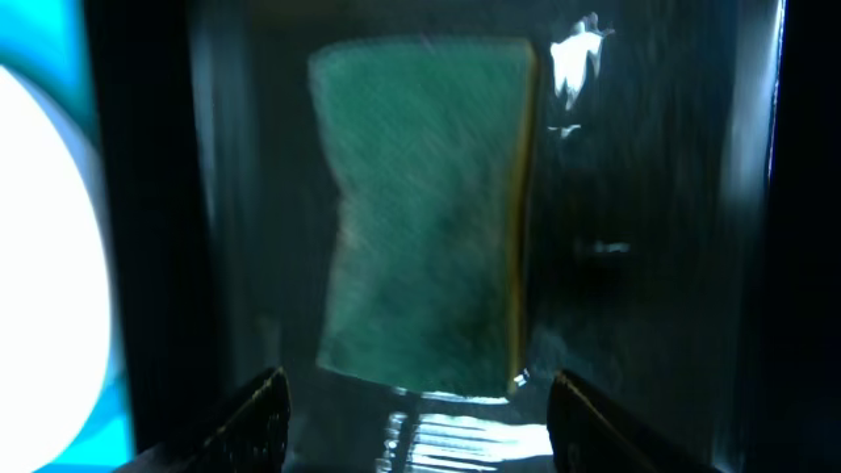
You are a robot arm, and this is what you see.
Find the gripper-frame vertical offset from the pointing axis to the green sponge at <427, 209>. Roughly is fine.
It's 3 cm up in the gripper's frame.
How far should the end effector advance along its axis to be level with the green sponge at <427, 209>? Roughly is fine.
Around 3 cm forward.
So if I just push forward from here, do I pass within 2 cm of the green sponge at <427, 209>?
no
